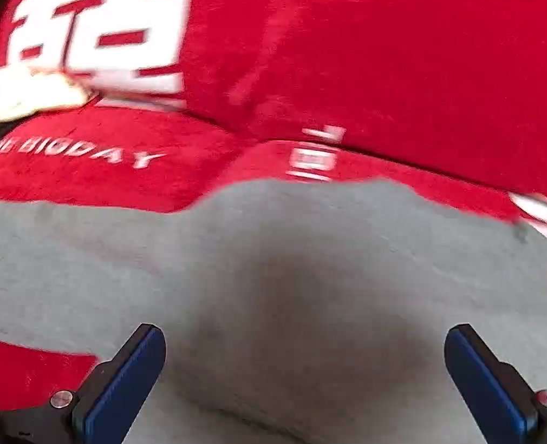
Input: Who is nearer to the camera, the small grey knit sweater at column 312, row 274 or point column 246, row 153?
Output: The small grey knit sweater at column 312, row 274
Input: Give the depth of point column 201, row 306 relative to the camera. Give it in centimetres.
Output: 18.7 centimetres
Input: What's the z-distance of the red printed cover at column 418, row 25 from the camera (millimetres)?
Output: 214 millimetres
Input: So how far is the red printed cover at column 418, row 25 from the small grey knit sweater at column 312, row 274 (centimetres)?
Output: 21.1 centimetres
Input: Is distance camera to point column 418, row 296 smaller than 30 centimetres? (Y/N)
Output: Y
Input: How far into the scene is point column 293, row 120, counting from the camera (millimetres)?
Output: 323 millimetres
